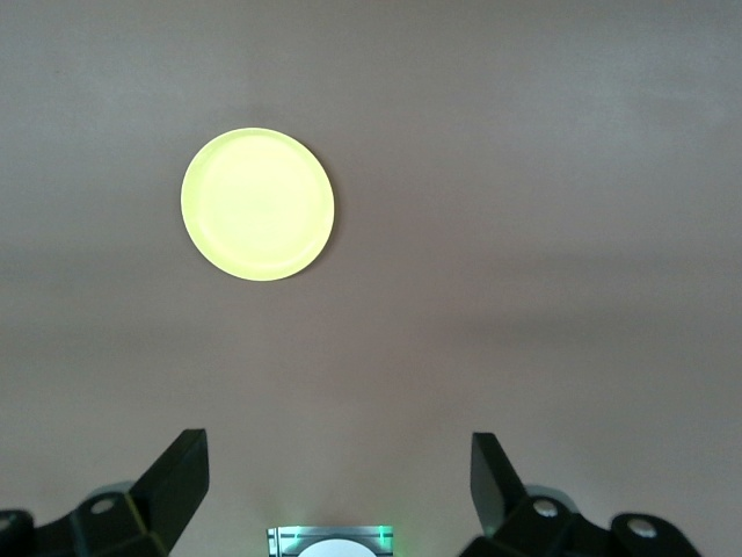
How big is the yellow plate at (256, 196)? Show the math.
Physical size ≈ 18.6 cm
Edge pixels: (257, 128), (257, 280)
Size in the image = 280 - 128 = 152 px
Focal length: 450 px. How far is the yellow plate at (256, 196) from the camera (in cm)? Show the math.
Distance = focal length · physical size / size in the image = 450 · 18.6 / 152 = 55.1 cm
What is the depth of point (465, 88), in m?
0.53
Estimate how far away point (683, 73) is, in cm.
53.0
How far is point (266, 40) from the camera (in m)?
0.51
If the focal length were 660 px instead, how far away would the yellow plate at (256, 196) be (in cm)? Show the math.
Distance = focal length · physical size / size in the image = 660 · 18.6 / 152 = 80.8 cm
